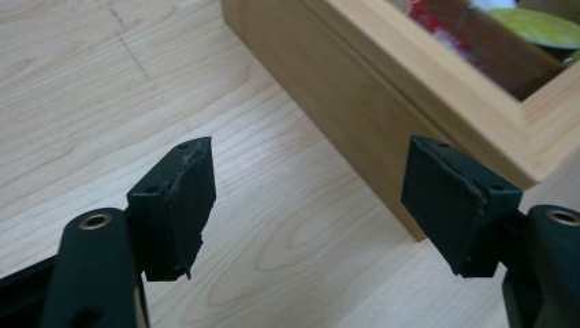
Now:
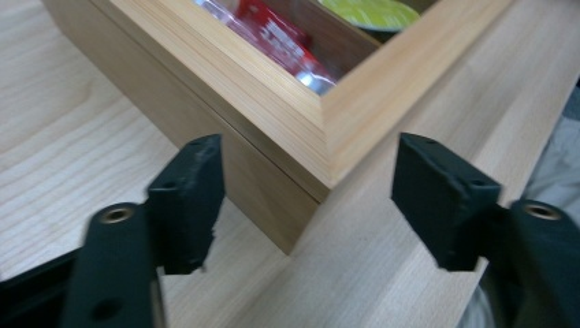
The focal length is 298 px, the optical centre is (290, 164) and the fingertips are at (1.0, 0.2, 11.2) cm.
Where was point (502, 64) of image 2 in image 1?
out of view
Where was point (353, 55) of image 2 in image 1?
[519, 68]
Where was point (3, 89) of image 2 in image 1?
[184, 66]
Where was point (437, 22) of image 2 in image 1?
out of view
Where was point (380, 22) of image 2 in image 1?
[554, 39]
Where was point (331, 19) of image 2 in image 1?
[503, 33]
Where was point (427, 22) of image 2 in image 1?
out of view
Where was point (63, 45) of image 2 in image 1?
[226, 34]
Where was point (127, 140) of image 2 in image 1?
[280, 119]
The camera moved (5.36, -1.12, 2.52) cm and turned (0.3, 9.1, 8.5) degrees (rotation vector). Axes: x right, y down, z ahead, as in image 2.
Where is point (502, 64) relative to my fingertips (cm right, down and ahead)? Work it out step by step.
Match in image 1: out of view, so can't triangulate
Estimated depth ~ 26.3 cm
Right of the camera ~ 19.0 cm
Down from the camera ~ -8.9 cm
Offset = (right, down, depth) - fingertips = (19.0, -8.9, 26.3) - (1.0, 0.2, 11.2) = (18.0, -9.1, 15.1) cm
If I closed now, would that point be between the fingertips? no
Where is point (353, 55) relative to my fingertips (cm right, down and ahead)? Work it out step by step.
Match in image 1: (519, 68)
Lens distortion: small
Corrected for the turn = (519, 68) rotated by (-0.3, -9.1, -8.5) degrees = (437, 52)
Disparity in x = 437 - 353 = 84 px
Pixels from centre = 437 - 290 = 147 px
Depth = (focal length * move right - pixels from centre * move ahead) / disparity = (298 * 5.36 - 147 * 2.52) / 84 = (1597.28 - 370.44) / 84 = 1226.84 / 84 = 14.6 cm
Right of the camera = (x - centre x) * depth / focal length = (353 - 290) * 14.6 / 298 = 3.1 cm
Down from the camera = (y - centre y) * depth / focal length = (55 - 164) * 14.6 / 298 = -5.3 cm
Offset = (right, down, depth) - fingertips = (3.1, -5.3, 14.6) - (1.0, 0.2, 11.2) = (2.1, -5.5, 3.4) cm
If I closed now, would that point be between the fingertips? no
